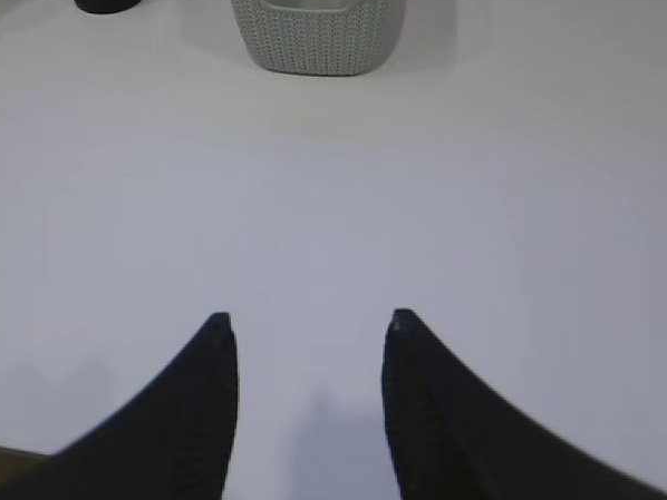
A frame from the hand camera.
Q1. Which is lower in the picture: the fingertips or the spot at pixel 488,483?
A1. the spot at pixel 488,483

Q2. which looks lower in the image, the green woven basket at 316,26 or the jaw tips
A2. the jaw tips

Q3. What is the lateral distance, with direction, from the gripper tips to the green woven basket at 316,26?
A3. 1.5 centimetres right

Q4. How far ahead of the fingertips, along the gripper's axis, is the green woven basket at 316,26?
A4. 38.4 centimetres

